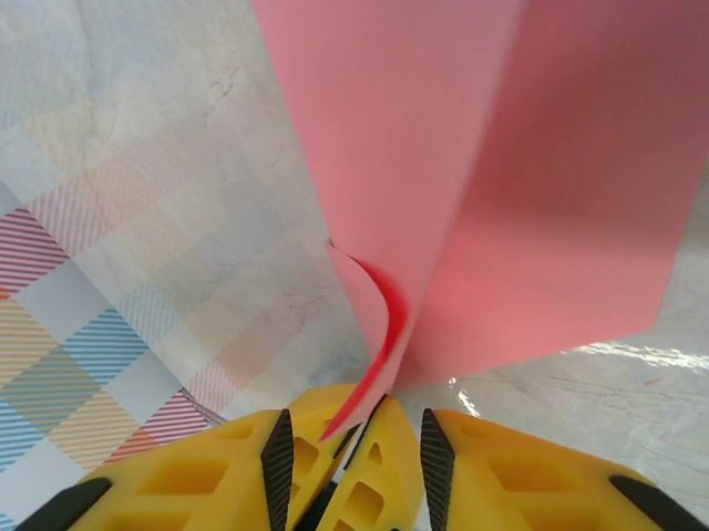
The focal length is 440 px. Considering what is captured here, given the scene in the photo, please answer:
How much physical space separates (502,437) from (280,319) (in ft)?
0.58

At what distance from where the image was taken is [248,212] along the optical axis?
18.5cm

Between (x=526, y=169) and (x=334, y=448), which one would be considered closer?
(x=526, y=169)

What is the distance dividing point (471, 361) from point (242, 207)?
111 millimetres

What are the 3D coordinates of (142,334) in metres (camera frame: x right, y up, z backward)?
(-0.274, -0.090, -0.574)

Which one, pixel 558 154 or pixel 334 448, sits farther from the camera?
pixel 334 448

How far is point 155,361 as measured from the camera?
676mm

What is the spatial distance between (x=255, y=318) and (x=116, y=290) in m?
0.31

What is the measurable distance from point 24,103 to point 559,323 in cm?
33.0

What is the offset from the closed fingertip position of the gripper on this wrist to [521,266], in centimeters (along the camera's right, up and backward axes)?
(4.3, 3.5, -2.0)

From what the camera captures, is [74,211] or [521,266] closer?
[521,266]

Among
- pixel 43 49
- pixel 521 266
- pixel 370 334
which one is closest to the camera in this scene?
pixel 521 266

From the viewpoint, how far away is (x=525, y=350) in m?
0.13

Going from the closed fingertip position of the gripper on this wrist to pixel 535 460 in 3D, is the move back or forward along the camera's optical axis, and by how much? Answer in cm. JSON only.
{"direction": "back", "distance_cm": 2.3}

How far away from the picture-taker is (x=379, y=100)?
0.349 ft

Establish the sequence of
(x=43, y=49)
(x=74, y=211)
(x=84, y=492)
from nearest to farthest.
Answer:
(x=84, y=492) < (x=43, y=49) < (x=74, y=211)

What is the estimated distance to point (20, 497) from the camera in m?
0.57

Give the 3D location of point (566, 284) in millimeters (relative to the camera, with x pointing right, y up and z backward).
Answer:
(54, -4, -107)

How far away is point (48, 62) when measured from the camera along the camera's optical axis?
21.4 centimetres

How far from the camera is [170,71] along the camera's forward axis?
0.15 metres

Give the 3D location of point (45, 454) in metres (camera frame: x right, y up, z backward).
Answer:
(-0.411, -0.254, -0.585)

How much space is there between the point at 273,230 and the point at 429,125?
0.10m

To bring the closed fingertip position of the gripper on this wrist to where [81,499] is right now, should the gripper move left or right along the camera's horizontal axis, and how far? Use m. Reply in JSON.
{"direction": "left", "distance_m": 0.038}

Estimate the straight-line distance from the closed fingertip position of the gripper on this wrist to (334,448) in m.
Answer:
0.06

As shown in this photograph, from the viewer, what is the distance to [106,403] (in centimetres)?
63.3

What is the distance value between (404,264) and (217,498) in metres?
0.10

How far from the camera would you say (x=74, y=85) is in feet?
0.70
